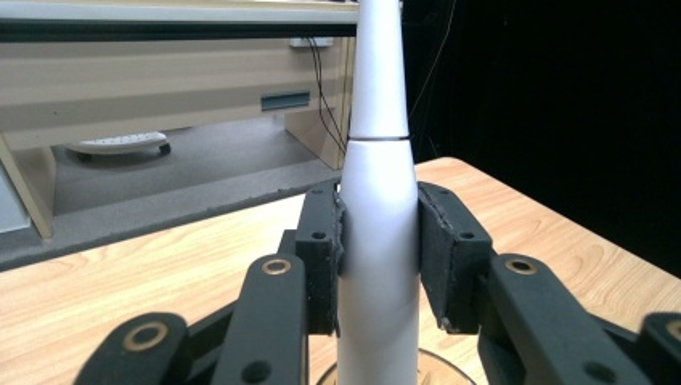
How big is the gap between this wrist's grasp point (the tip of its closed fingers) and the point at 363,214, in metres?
0.026

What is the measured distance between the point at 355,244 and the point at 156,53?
121.1 centimetres

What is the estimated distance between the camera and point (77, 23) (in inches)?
27.89

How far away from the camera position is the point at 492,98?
3.800 feet

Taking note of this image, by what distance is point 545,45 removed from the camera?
0.973 metres

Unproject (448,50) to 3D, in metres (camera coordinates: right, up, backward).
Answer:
(0.364, 0.480, -1.170)

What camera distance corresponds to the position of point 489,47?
112.6 cm

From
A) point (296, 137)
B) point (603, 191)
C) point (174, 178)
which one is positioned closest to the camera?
point (603, 191)

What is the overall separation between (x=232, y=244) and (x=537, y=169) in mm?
1021

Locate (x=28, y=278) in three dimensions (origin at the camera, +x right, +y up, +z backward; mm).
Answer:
(-265, -72, -293)

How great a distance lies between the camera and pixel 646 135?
80.7 cm

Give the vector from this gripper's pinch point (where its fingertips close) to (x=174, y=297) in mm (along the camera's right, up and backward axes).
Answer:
(-148, -80, -175)

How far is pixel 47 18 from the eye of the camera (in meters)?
0.713

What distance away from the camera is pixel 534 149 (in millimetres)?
1065

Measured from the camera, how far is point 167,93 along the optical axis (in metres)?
1.135

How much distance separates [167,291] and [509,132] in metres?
1.121

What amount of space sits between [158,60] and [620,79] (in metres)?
1.269

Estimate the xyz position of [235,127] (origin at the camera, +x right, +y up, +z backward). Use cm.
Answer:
(-59.4, 36.8, -196.1)

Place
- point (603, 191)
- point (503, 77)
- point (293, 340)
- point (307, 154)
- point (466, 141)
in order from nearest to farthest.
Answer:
point (293, 340)
point (603, 191)
point (503, 77)
point (466, 141)
point (307, 154)

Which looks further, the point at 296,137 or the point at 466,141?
the point at 296,137

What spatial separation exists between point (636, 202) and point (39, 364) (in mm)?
1121

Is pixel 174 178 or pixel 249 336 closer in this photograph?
pixel 249 336

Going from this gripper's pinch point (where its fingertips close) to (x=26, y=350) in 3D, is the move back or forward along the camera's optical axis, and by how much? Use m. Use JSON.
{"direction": "forward", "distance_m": 0.128}

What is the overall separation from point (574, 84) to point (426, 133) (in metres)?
0.508

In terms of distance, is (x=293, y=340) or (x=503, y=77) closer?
(x=293, y=340)

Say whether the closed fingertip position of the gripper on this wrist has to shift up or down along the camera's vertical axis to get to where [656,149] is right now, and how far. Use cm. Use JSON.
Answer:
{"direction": "up", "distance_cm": 10.6}

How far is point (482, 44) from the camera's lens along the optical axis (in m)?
1.146
